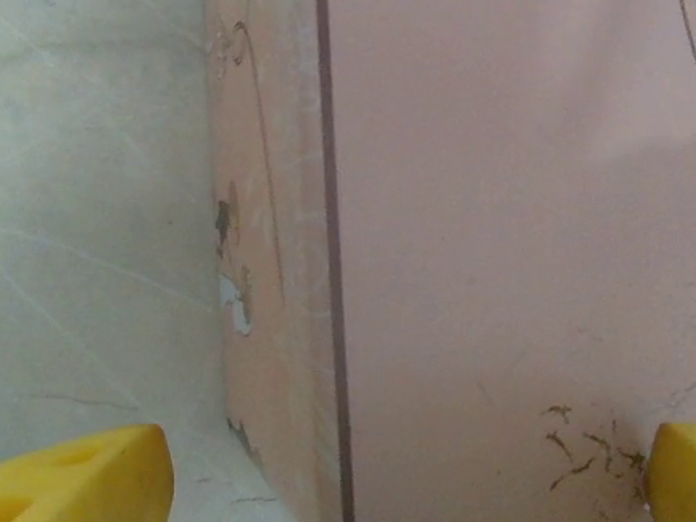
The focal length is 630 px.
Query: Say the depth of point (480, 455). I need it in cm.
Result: I'd say 8.8 cm.
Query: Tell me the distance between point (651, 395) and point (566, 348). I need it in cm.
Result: Roughly 1.9 cm in a straight line.
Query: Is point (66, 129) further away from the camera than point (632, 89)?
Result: yes
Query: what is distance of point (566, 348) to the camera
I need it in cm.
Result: Point (566, 348) sits about 9.2 cm away.
